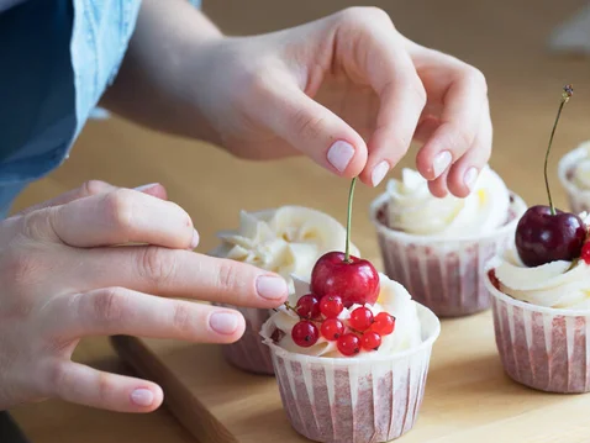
<question>Is the white frosting swirl seen at (384, 304) less than 1000 millimeters out from the lens? (Y/N)</question>
<answer>Y.</answer>
<question>please estimate depth for the red cherry seen at (346, 279)</question>
<answer>635 millimeters or so.</answer>
<question>Give me the depth of the pink striped cupcake wrapper seen at (356, 391).</question>
<answer>The camera is 635 millimeters from the pink striped cupcake wrapper seen at (356, 391).</answer>
